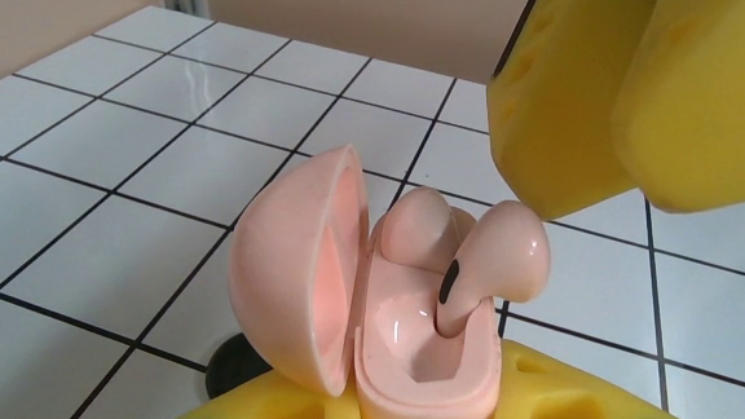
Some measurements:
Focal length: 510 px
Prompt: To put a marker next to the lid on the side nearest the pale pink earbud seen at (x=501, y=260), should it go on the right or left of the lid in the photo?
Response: Right

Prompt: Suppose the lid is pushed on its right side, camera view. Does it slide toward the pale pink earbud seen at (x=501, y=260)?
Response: No

